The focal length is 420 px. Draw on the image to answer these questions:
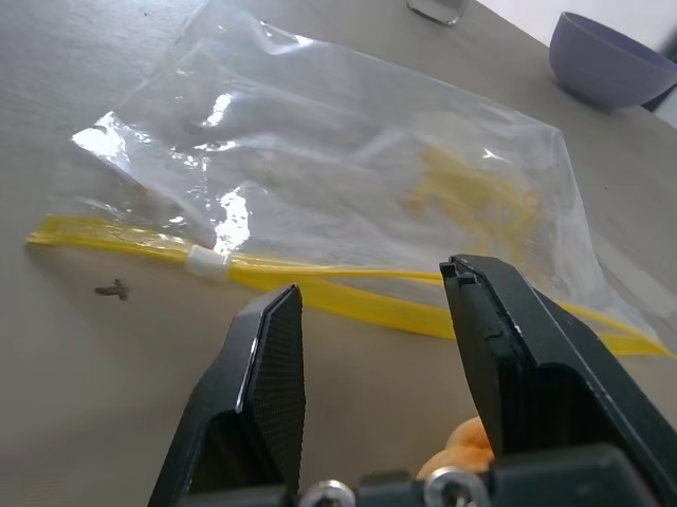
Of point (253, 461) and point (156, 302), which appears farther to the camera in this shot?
point (156, 302)

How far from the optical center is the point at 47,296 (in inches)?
4.43

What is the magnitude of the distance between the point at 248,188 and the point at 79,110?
0.07m

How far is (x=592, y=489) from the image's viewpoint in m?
0.05

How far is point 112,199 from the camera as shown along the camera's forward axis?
13.7 centimetres

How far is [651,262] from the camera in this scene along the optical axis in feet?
0.81

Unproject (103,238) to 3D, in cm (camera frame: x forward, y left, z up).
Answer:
(12.4, 6.9, 0.4)

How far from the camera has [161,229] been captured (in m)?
0.13

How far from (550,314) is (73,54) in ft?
0.69

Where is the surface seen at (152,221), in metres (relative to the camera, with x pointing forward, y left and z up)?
(0.135, 0.058, 0.010)

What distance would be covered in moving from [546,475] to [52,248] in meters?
0.13

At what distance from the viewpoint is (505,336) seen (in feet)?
0.22

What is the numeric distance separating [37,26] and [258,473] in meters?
0.22

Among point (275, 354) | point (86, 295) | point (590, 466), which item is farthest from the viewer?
point (86, 295)

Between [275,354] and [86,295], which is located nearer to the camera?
[275,354]

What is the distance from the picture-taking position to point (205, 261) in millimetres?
124

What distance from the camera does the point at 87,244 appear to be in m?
0.12

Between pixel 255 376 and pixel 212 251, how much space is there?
0.07 metres

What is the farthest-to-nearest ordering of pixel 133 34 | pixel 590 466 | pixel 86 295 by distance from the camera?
pixel 133 34
pixel 86 295
pixel 590 466

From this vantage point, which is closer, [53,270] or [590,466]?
[590,466]

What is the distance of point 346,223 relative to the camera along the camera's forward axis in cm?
16.5

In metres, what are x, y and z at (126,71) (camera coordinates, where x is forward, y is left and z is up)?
(0.188, 0.093, 0.082)

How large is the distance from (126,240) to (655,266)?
282 mm
